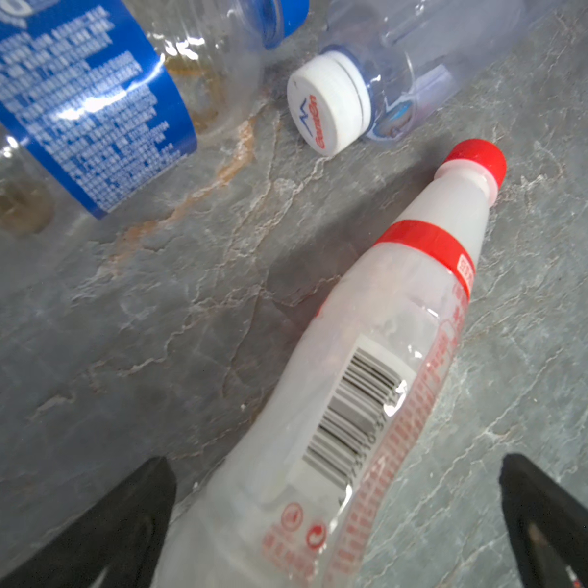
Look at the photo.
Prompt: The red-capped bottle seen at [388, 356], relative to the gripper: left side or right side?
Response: Right

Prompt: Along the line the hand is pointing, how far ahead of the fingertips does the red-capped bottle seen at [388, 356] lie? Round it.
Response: 0.02 metres

